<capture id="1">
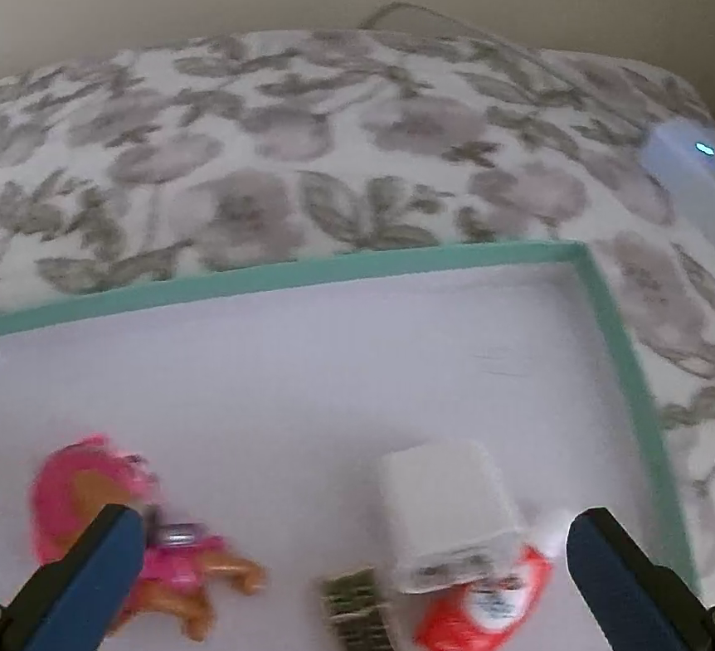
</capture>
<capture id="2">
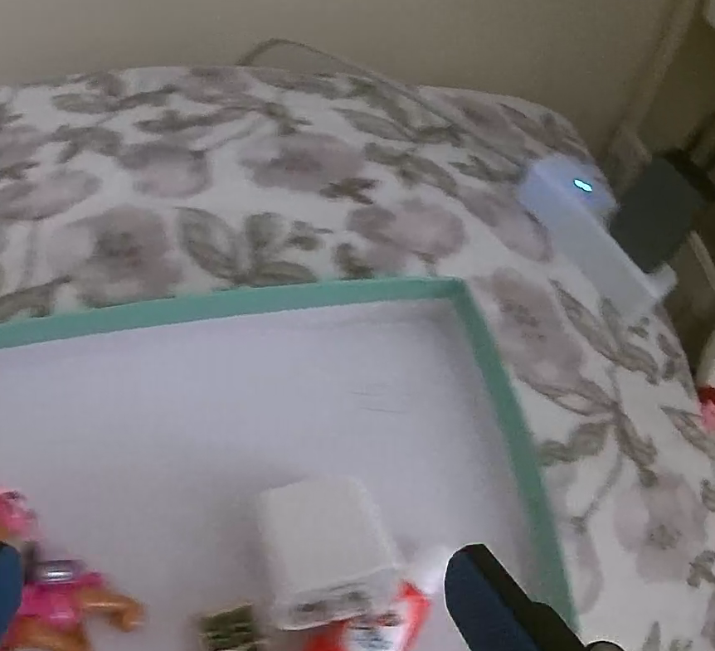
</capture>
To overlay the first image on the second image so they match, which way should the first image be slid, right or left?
left

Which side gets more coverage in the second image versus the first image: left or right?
right

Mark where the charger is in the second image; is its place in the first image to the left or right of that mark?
right

